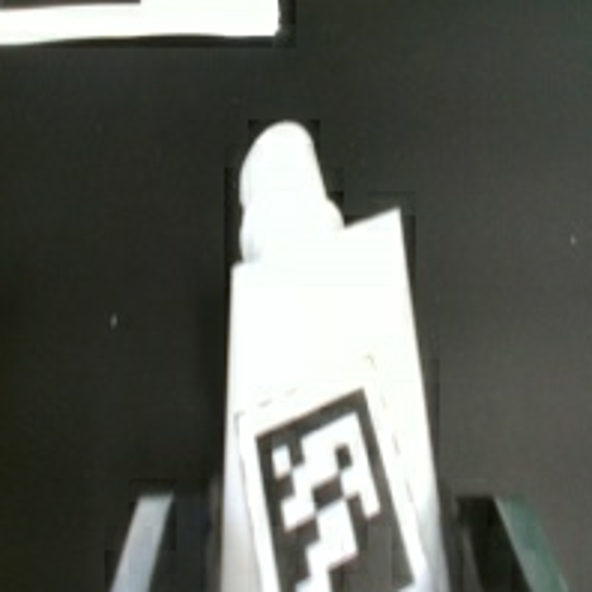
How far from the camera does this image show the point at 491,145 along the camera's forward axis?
163 mm

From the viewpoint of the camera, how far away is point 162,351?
0.123m

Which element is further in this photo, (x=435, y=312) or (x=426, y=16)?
(x=426, y=16)

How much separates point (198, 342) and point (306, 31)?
0.087 metres

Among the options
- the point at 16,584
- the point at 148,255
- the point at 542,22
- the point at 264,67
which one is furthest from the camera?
the point at 542,22

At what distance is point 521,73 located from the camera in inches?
7.05

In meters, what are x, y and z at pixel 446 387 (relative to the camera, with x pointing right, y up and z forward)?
(0.041, -0.014, 0.127)

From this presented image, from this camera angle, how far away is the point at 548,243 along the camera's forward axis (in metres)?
0.149

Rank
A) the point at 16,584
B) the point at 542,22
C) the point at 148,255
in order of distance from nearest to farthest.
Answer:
1. the point at 16,584
2. the point at 148,255
3. the point at 542,22

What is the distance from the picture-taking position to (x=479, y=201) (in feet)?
0.501

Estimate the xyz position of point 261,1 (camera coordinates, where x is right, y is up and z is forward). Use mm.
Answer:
(-13, 64, 182)

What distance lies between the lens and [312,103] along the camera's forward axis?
163 millimetres

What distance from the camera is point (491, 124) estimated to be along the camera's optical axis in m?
0.167

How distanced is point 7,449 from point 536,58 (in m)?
0.191

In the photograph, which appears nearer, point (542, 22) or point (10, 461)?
point (10, 461)

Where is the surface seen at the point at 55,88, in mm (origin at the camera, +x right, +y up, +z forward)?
(-78, 38, 154)

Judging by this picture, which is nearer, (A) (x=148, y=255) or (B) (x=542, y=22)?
(A) (x=148, y=255)

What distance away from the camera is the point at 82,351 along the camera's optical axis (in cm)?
12.2

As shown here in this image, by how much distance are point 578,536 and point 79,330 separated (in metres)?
0.128

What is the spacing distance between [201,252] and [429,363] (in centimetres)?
6.6

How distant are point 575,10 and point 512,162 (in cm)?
7.2

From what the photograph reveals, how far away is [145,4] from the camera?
174 millimetres

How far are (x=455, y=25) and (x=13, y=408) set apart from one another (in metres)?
0.168
